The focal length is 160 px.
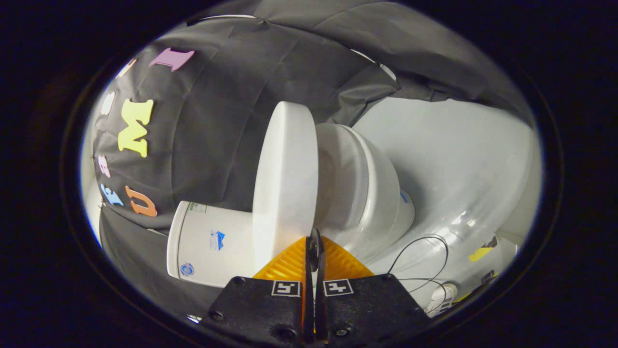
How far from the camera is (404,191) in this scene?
51.4cm

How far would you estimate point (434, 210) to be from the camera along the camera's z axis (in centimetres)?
39.3

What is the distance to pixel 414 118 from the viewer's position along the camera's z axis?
1.805 feet

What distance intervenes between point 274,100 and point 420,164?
2.728 ft

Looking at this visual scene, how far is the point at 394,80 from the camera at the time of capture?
646 millimetres

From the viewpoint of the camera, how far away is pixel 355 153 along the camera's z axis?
0.216 metres

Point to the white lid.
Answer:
(285, 183)

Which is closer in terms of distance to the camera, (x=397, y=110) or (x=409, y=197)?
(x=409, y=197)

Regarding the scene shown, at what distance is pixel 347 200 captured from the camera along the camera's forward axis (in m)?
0.199

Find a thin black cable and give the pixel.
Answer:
[446, 258]

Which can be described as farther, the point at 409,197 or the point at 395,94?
the point at 395,94

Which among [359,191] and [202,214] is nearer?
[359,191]

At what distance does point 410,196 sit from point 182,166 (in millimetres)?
1219

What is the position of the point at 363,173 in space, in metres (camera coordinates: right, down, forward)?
(0.067, -0.005, 0.200)

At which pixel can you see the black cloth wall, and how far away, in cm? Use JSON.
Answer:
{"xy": [217, 121], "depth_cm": 70.0}

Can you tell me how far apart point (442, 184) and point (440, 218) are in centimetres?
13.2

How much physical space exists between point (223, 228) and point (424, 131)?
0.889 metres

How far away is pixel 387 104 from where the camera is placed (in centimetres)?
72.4

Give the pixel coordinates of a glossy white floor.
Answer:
(458, 159)

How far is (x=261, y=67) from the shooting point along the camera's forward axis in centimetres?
60.1

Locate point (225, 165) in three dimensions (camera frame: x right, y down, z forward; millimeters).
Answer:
(-557, -78, 876)
